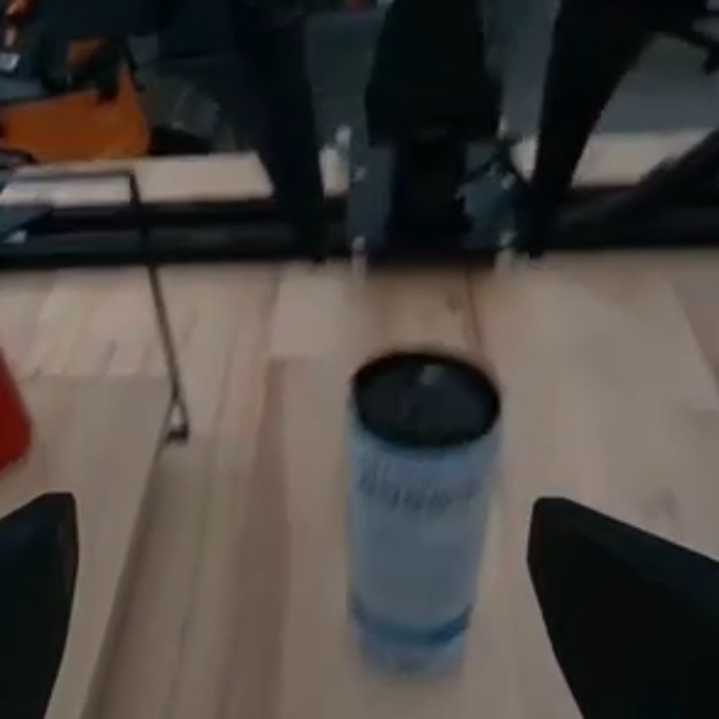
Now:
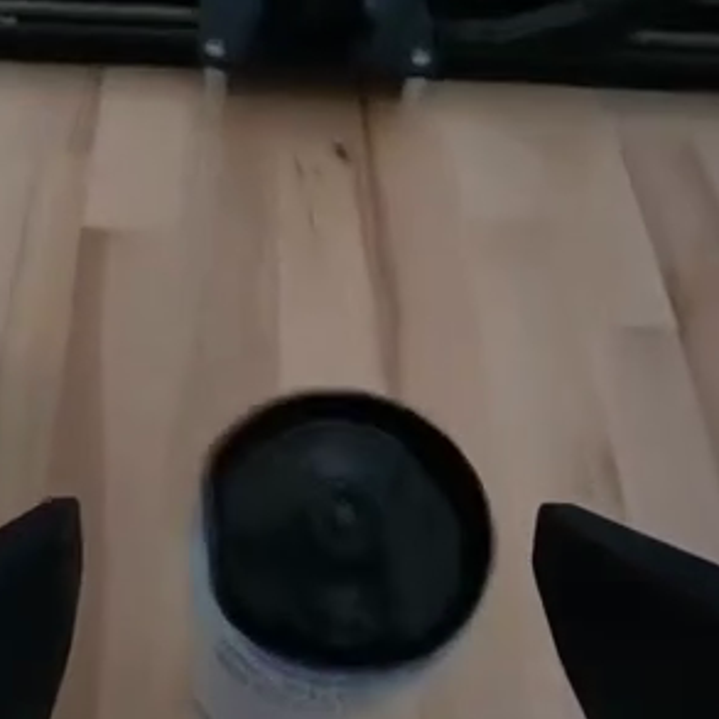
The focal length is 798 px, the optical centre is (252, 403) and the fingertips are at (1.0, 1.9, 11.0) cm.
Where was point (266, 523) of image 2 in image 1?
[387, 410]
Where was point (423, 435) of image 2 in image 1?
[471, 373]
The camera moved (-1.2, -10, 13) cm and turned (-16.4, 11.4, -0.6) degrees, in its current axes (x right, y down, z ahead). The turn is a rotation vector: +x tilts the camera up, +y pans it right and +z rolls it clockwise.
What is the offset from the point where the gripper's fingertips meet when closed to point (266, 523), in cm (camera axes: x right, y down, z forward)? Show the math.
In image 1: (387, 410)
Lens distortion: small
With the camera's turn undone = (387, 410) rotated by (16.4, -11.4, 0.6) degrees = (229, 177)
Disparity in y = 177 - 523 = -346 px
Pixels from centre = 177 - 403 = -226 px
Depth = (focal length · move down - pixels from centre · move ahead) / disparity = (798 · (-10) - (-226) · 13) / (-346) = (-7980 - (-2938)) / (-346) = -5042 / (-346) = 14.6 cm
Right of the camera = (x - centre x) · depth / focal length = (266 - 252) · 14.6 / 798 = 0.3 cm
Down from the camera = (y - centre y) · depth / focal length = (523 - 403) · 14.6 / 798 = 2.2 cm
From the fingertips = (right, down, depth) - fingertips = (0.3, 2.2, 14.6) - (1.0, 1.9, 11.0) = (-0.7, 0.3, 3.6) cm
Between the fingers? no
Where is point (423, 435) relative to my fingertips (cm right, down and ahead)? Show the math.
In image 1: (471, 373)
Lens distortion: small
With the camera's turn undone = (471, 373) rotated by (16.4, -11.4, 0.6) degrees = (315, 141)
Disparity in y = 141 - 435 = -294 px
Pixels from centre = 141 - 403 = -262 px
Depth = (focal length · move down - pixels from centre · move ahead) / disparity = (798 · (-10) - (-262) · 13) / (-294) = (-7980 - (-3406)) / (-294) = -4574 / (-294) = 15.6 cm
Right of the camera = (x - centre x) · depth / focal length = (423 - 252) · 15.6 / 798 = 3.3 cm
Down from the camera = (y - centre y) · depth / focal length = (435 - 403) · 15.6 / 798 = 0.6 cm
From the fingertips = (right, down, depth) - fingertips = (3.3, 0.6, 15.6) - (1.0, 1.9, 11.0) = (2.3, -1.3, 4.6) cm
Between the fingers? no
